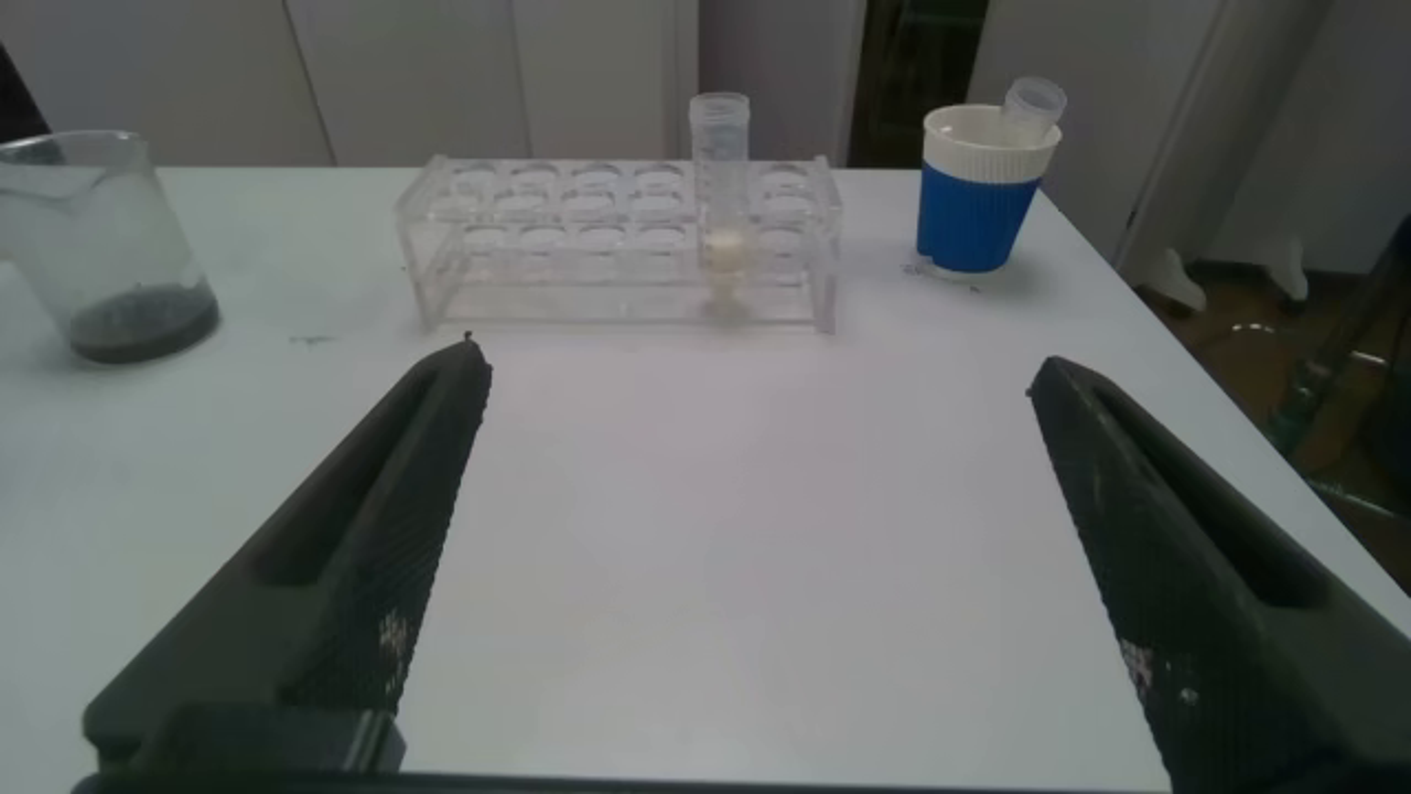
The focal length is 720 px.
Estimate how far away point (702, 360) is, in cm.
39.2
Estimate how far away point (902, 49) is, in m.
2.608
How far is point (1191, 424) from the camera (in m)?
0.351
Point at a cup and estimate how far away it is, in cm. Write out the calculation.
Location: (982, 173)
Endpoints: (982, 274), (993, 107)
Apparent size = sqrt((993 - 982)^2 + (274 - 107)^2) = 167 px
True size: about 10.3 cm
Depth = focal length * true size / apparent size = 720 * 10.3 / 167 = 44.4 cm
